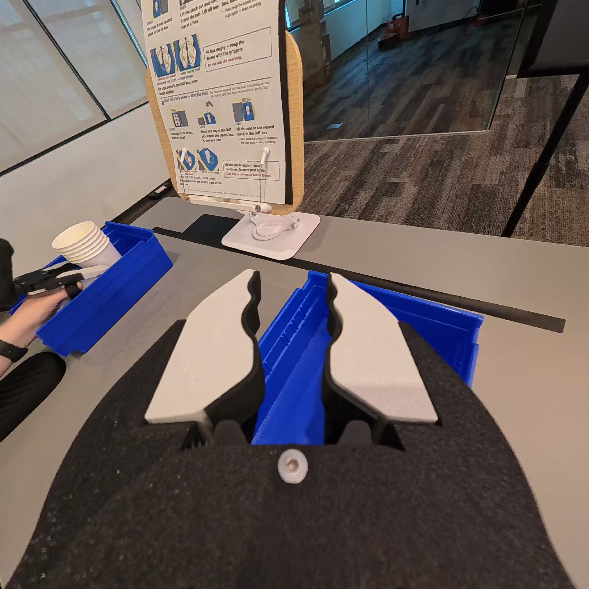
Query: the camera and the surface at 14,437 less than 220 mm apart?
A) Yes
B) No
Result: B) No
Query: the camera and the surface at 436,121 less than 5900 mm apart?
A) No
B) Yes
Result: B) Yes
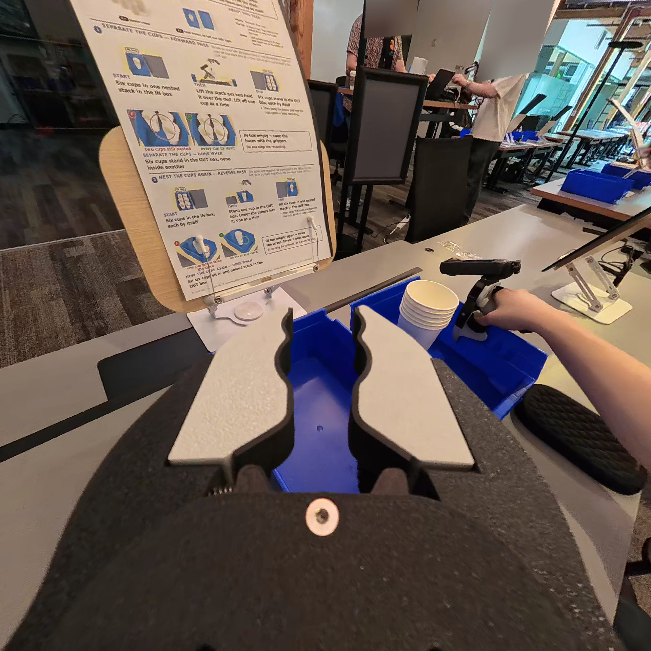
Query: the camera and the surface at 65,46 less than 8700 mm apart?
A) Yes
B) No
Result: A) Yes
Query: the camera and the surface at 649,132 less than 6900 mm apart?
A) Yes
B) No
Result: A) Yes
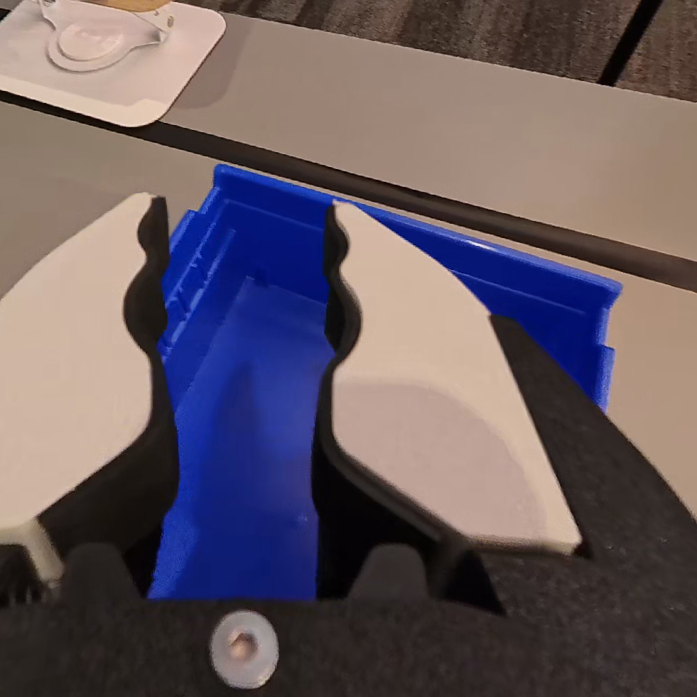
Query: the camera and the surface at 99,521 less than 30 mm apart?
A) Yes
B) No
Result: B) No
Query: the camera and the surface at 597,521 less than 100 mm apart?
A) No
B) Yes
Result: B) Yes
